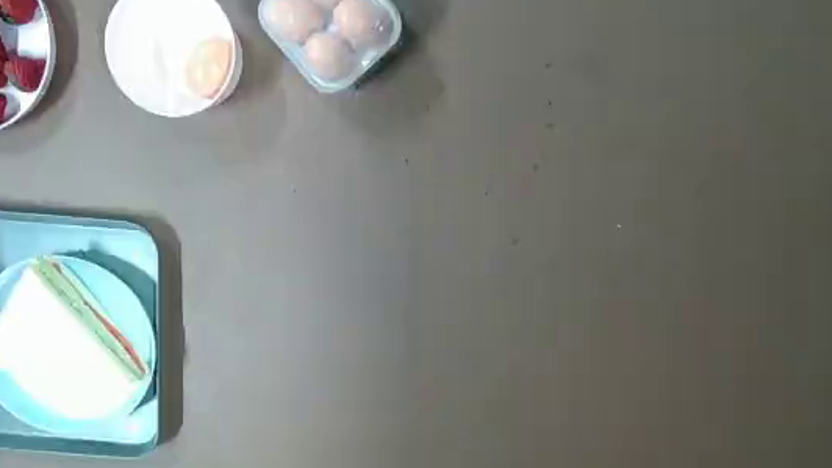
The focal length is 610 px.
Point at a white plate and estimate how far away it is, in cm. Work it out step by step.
Pixel: (158, 22)
Edge pixels: (111, 74), (227, 20)
Size in the image = sqrt((227 - 111)^2 + (74 - 20)^2) = 128 px
True size: about 11.9 cm
Depth = focal length * true size / size in the image = 610 * 11.9 / 128 = 56.7 cm
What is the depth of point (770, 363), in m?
0.62
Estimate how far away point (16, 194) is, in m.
0.61
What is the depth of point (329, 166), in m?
0.60
